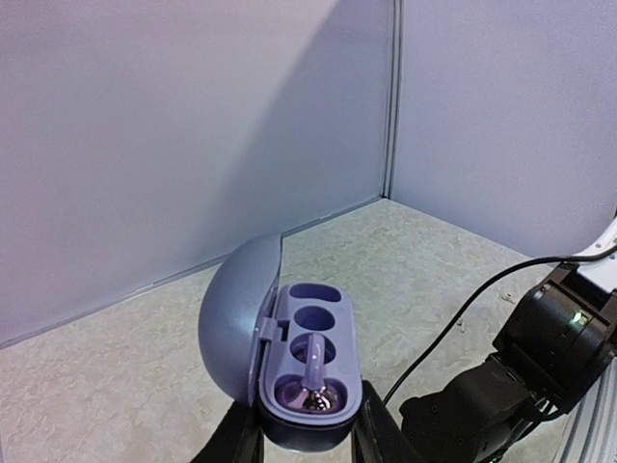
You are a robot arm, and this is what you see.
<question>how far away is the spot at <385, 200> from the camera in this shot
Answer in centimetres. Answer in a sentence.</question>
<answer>It's 102.5 centimetres away.</answer>
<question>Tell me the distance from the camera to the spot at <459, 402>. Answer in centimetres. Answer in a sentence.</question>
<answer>It's 15.5 centimetres away.</answer>
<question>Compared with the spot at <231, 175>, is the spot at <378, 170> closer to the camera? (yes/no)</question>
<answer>No</answer>
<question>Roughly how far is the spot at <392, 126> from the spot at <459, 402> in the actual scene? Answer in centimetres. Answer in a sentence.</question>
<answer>That's roughly 96.1 centimetres.</answer>
